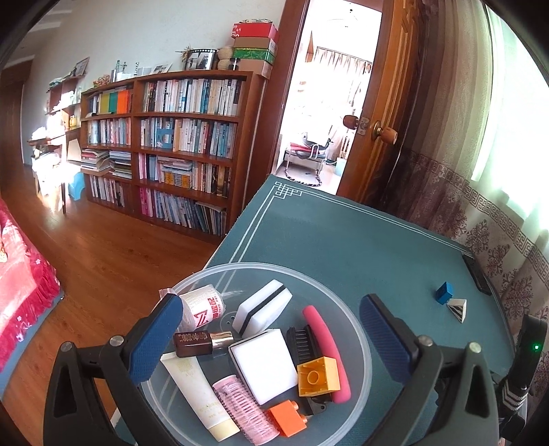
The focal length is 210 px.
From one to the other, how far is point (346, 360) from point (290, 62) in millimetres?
1305

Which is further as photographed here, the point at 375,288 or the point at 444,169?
the point at 444,169

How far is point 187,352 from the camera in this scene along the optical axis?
0.163m

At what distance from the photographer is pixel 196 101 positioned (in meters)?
0.981

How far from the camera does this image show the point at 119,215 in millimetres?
1413

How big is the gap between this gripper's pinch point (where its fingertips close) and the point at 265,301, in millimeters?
71

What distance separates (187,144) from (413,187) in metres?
1.219

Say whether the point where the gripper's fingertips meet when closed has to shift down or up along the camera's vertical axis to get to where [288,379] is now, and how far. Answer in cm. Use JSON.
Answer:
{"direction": "down", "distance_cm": 8.9}

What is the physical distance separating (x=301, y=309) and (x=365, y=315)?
6.19 inches

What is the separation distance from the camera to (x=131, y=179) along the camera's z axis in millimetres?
1273

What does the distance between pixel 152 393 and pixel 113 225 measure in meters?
1.661

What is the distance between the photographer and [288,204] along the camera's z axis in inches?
18.21

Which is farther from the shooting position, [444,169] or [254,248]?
[444,169]

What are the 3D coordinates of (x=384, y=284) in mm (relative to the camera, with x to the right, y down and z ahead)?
(192, 84, 313)

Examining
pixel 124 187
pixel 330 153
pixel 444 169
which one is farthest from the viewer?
pixel 330 153

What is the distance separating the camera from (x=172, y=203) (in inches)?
53.13

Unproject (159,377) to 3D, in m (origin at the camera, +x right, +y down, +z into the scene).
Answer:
(-0.102, 0.130, 0.140)

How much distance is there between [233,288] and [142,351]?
0.183 m

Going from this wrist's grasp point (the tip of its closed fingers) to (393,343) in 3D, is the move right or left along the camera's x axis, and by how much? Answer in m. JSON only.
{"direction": "right", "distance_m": 0.050}

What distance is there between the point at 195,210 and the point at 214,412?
1.345 metres

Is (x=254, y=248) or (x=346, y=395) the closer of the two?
(x=346, y=395)

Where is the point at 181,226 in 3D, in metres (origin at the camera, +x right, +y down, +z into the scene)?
(-0.641, -0.058, 1.427)

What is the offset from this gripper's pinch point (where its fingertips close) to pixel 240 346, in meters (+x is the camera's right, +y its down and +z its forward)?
(-0.025, 0.057, 0.023)

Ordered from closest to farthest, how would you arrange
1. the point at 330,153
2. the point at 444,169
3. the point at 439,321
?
the point at 439,321 < the point at 444,169 < the point at 330,153

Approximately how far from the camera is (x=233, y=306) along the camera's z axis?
235 mm

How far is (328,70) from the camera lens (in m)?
3.009

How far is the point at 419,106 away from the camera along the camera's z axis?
0.663 metres
